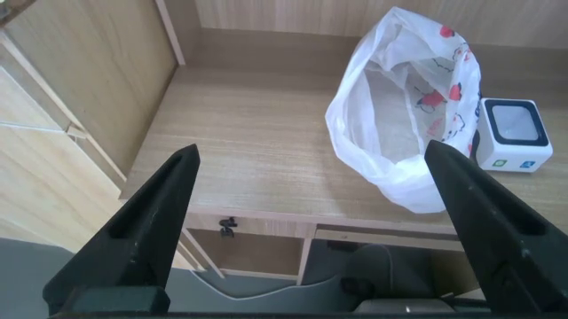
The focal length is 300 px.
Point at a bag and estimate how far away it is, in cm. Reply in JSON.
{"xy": [405, 102], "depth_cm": 57.5}
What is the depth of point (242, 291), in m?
1.045
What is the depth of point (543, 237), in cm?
7.7
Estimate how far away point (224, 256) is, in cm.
98.6
